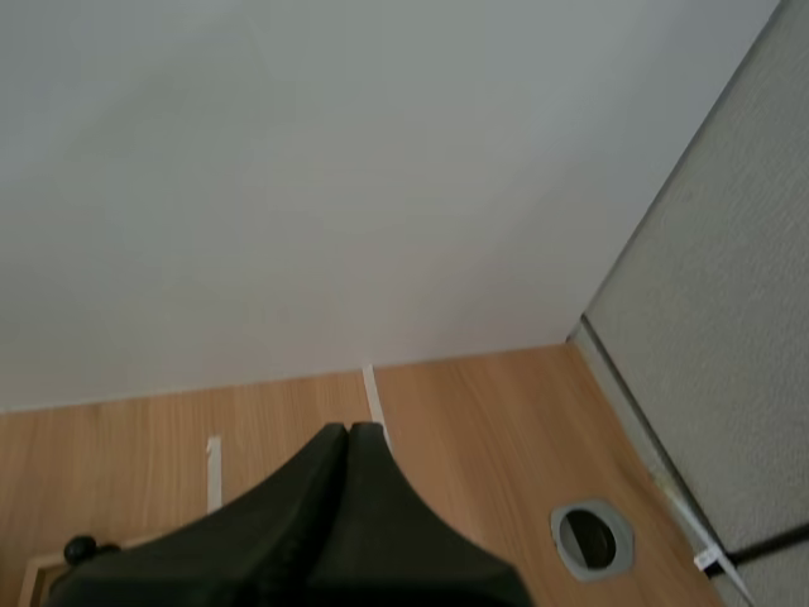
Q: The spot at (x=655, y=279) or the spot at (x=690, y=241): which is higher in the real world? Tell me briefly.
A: It's the spot at (x=690, y=241).
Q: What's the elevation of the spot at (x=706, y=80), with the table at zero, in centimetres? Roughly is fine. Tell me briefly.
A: Its height is 33 cm.
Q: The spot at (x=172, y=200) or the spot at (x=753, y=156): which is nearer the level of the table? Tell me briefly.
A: The spot at (x=172, y=200) is lower.
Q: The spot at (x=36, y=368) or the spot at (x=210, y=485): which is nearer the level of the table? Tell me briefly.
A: It's the spot at (x=210, y=485).
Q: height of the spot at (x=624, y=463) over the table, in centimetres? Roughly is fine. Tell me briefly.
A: It's 0 cm up.
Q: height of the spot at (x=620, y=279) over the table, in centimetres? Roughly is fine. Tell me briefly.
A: It's 12 cm up.
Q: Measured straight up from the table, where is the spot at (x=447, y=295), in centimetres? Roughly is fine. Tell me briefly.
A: It's 11 cm up.
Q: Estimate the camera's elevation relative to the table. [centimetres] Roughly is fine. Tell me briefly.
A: It's 47 cm up.
